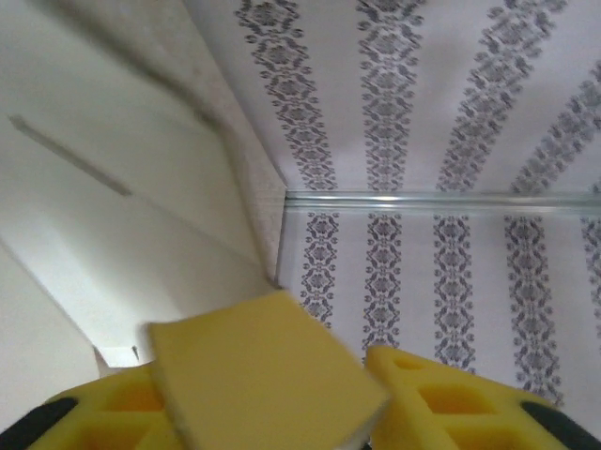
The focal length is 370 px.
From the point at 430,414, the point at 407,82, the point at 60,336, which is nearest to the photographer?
the point at 430,414

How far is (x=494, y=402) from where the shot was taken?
0.064m

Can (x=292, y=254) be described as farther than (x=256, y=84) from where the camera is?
Yes

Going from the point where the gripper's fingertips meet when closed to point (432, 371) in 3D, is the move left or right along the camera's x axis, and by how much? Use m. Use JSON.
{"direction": "right", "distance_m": 0.028}

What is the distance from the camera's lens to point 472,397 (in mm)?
69

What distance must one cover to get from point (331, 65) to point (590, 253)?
60.7cm

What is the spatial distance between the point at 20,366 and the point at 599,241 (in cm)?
87.6

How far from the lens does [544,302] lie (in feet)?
2.204

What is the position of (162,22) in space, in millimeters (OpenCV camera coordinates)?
(-120, -189, 334)

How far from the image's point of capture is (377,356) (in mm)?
83

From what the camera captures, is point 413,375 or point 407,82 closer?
point 413,375

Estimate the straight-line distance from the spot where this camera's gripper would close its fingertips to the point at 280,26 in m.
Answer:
0.419

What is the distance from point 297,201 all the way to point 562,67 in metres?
0.520

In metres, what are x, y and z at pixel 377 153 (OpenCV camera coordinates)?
(0.146, -0.132, 0.651)

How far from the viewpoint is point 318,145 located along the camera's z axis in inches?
25.39

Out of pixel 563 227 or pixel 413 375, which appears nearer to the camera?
pixel 413 375

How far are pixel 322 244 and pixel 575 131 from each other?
18.71 inches

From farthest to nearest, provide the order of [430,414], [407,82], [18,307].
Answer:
[407,82] > [18,307] > [430,414]

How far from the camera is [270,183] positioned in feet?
2.188

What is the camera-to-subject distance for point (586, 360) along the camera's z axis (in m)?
0.627

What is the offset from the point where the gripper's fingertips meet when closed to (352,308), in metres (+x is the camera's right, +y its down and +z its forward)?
(0.116, 0.128, 0.647)

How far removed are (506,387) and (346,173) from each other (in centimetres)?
68.0

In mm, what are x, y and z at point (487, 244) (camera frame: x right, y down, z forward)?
(384, 32, 728)

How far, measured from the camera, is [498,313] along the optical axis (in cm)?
68.1

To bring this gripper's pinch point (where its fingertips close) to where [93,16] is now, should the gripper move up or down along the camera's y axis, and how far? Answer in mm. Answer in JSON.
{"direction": "up", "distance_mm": 182}

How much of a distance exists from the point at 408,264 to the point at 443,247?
8.0 cm

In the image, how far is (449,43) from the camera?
420 mm
